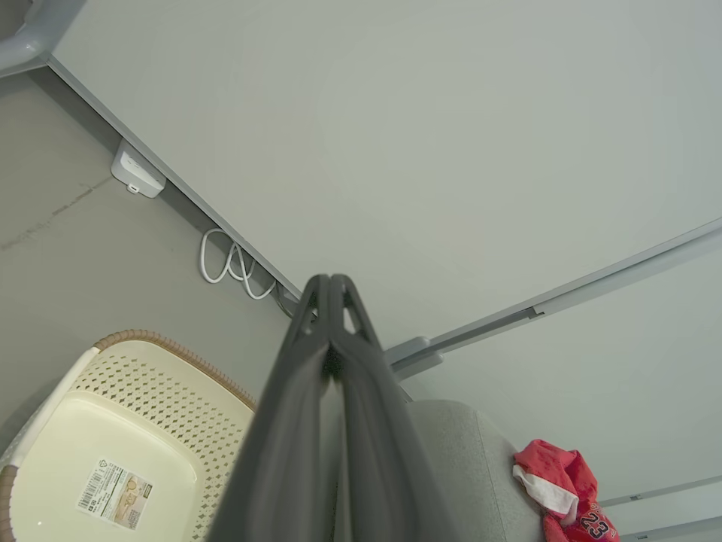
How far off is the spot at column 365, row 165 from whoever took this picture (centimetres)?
65.0 centimetres

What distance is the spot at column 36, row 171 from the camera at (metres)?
0.514 metres

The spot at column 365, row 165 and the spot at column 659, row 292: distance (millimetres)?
699 millimetres

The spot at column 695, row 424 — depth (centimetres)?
111.5 centimetres

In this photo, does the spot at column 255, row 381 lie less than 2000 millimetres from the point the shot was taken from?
Yes

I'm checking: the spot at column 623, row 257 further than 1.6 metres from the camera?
No

